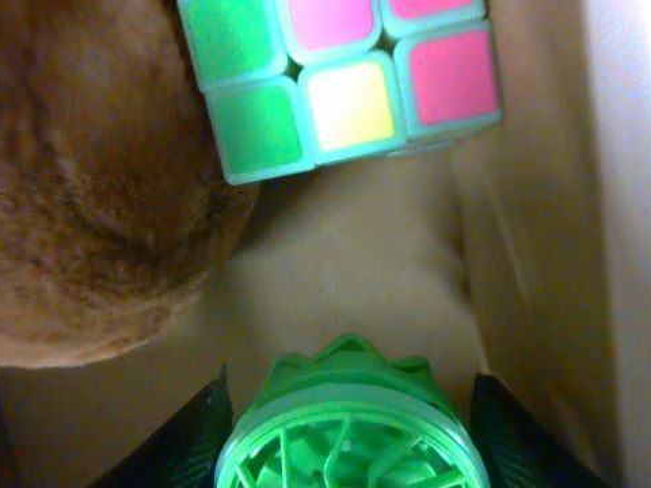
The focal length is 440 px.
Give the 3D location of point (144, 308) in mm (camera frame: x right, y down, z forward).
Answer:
(-37, 13, 92)

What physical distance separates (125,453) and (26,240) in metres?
0.132

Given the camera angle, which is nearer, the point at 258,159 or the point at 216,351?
the point at 258,159

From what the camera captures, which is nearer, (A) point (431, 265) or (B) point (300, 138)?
(B) point (300, 138)

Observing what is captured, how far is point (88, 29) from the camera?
0.075 metres

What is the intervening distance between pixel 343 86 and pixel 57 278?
0.063 metres

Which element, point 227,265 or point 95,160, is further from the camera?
point 227,265

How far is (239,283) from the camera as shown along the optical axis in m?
0.155

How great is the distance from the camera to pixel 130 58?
8.0 cm

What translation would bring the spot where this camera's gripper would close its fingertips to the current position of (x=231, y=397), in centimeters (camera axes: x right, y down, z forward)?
(-3.7, 2.2, 6.8)

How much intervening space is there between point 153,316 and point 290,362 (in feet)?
0.104

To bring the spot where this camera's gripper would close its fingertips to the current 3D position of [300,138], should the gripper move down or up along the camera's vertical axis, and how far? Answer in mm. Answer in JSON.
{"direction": "up", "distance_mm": 56}

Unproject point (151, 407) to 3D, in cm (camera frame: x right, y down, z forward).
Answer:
(-6.5, 6.2, 16.7)

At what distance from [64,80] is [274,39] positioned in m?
0.038

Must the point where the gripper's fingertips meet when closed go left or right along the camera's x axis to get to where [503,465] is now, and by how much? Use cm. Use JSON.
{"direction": "right", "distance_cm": 2.8}

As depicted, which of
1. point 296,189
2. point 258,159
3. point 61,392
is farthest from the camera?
point 61,392

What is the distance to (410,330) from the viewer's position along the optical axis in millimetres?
153

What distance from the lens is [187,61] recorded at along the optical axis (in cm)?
8.9

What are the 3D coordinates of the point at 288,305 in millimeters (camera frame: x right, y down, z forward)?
(-13, 22, 155)

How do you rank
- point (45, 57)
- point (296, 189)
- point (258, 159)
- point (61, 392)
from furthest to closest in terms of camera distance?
point (61, 392) > point (296, 189) > point (258, 159) > point (45, 57)

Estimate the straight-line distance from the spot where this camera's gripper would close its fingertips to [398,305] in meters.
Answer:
0.063

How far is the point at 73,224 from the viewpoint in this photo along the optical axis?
0.075 meters

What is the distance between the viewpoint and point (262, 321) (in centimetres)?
15.7

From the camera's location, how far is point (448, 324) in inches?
5.97

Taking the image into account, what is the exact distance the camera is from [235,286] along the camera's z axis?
0.155 meters

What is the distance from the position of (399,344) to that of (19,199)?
12.0 centimetres

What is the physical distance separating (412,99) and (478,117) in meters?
0.013
